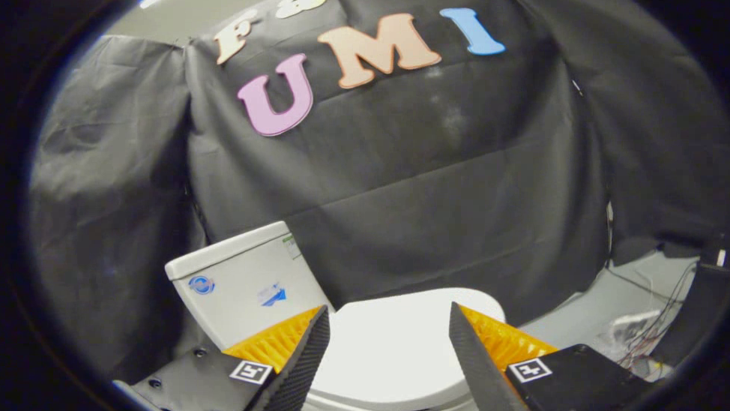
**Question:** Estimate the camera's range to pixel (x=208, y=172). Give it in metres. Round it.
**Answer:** 0.83

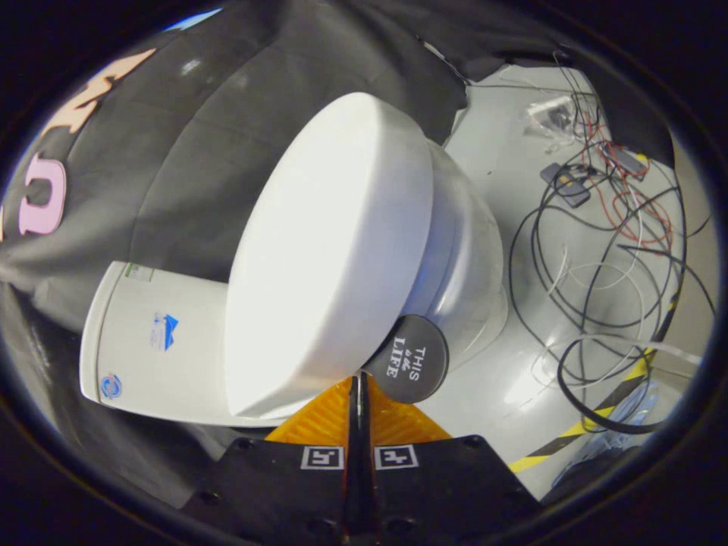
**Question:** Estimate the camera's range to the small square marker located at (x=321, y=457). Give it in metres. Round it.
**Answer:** 0.05

